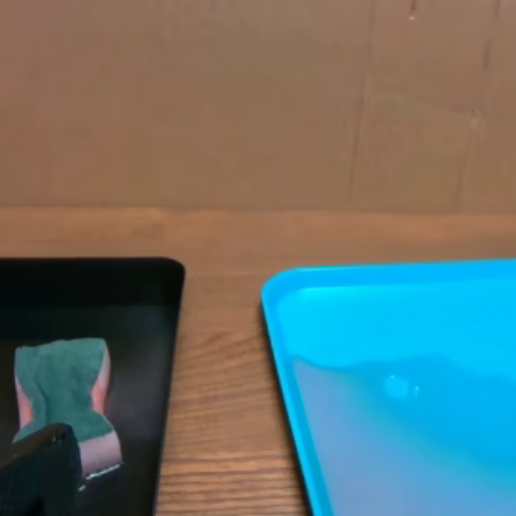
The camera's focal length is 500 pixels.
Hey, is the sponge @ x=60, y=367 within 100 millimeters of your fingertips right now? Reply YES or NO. NO
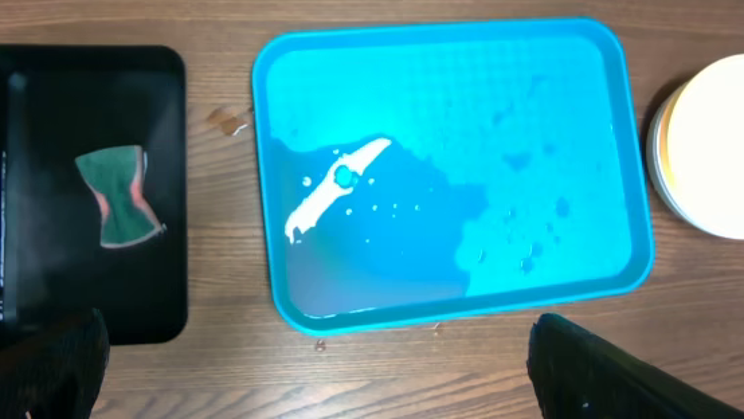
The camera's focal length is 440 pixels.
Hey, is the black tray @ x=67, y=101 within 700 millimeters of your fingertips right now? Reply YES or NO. YES
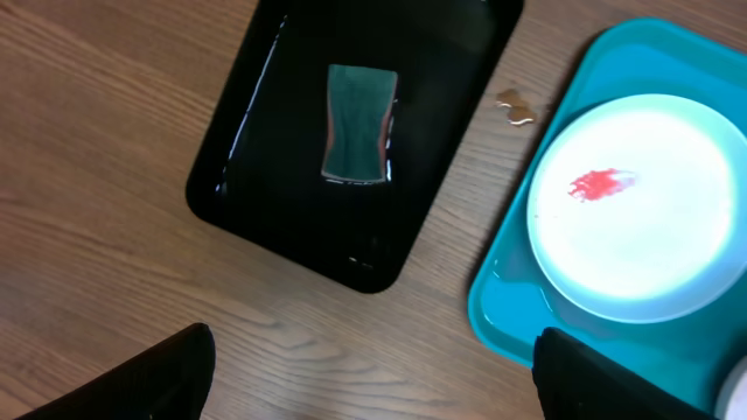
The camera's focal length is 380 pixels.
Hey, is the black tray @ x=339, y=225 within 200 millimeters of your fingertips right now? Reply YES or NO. NO
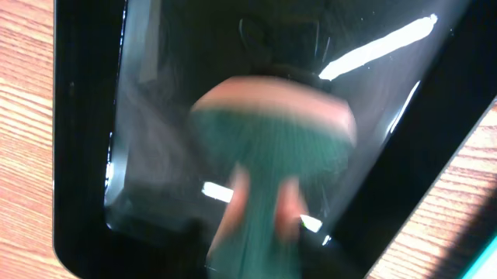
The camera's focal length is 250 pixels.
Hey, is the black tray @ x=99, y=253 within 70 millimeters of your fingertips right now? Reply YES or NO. NO
